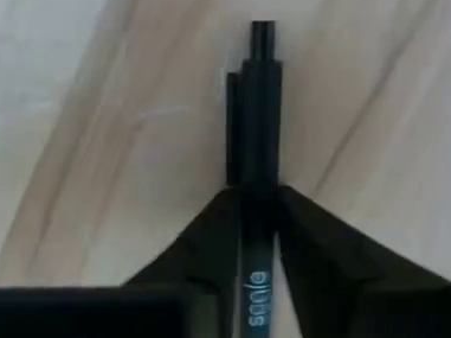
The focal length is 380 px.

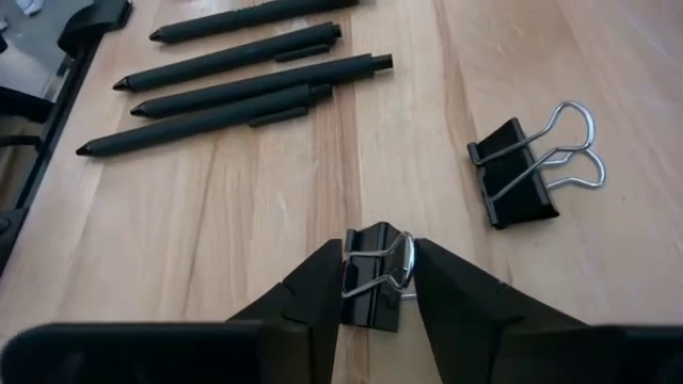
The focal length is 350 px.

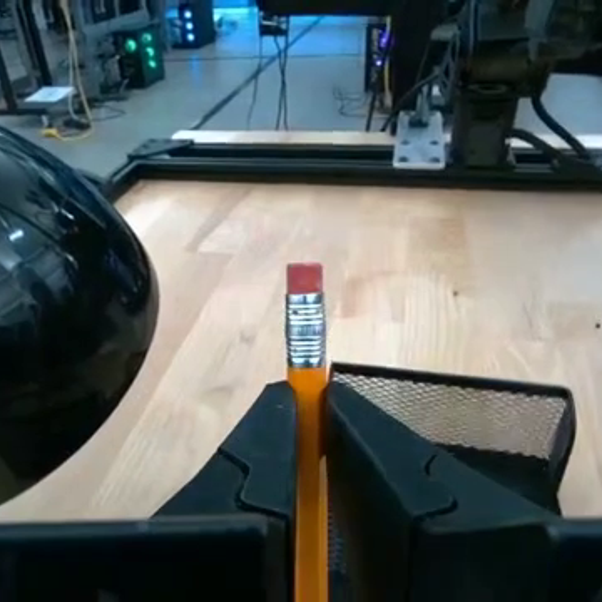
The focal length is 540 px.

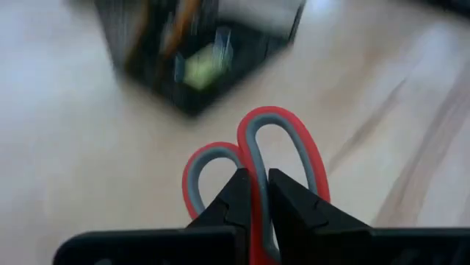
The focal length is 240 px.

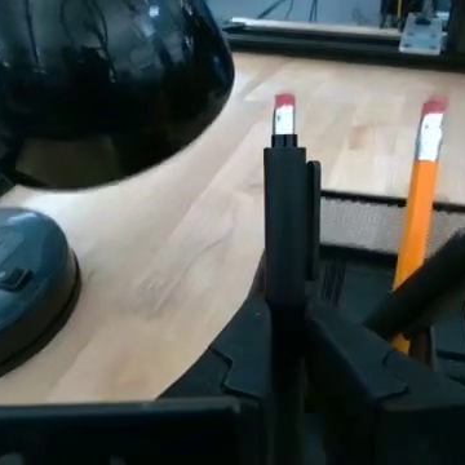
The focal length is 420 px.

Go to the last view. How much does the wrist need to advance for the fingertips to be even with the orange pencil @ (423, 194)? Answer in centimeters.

3.3 centimeters forward.

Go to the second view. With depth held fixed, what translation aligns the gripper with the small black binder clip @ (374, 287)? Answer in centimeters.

Shift it 0.1 centimeters left and 0.9 centimeters down.

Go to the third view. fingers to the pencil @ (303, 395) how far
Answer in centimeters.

0.8 centimeters from the fingertips.

